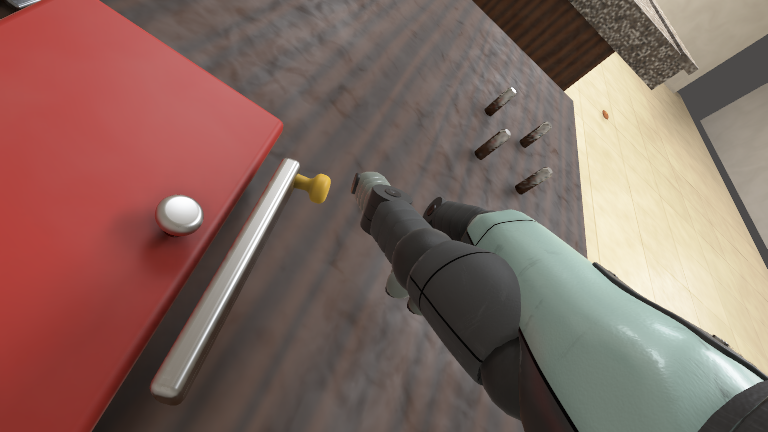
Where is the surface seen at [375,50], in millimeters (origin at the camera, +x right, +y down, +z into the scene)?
(-11, -217, 511)

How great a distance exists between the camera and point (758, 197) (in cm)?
656.3

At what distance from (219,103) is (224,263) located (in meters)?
0.112

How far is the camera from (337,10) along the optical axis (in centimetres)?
50.4

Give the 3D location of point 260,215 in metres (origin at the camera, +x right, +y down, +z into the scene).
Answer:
(-0.064, 0.000, 0.204)

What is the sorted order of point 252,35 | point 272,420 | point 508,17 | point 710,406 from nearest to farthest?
point 710,406, point 272,420, point 252,35, point 508,17

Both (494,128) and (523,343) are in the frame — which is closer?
(523,343)

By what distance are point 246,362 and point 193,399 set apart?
3.4 cm

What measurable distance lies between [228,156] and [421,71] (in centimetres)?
39.8

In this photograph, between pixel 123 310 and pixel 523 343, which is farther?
pixel 123 310

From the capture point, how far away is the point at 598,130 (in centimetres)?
378.6

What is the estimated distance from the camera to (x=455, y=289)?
104 mm

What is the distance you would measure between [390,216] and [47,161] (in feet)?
0.514

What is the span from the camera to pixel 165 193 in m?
0.196

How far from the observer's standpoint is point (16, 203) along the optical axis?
0.159 m

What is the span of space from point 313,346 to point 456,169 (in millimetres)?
296

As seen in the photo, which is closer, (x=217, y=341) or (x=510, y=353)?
(x=510, y=353)

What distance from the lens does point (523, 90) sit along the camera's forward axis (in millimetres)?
760

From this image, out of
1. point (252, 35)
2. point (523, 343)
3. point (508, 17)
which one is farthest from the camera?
point (508, 17)

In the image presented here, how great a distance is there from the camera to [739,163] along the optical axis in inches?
284.63

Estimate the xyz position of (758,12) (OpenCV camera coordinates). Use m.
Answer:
(6.653, -3.615, 6.942)

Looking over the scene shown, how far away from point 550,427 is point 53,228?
0.635 ft

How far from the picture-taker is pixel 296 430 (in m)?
0.242
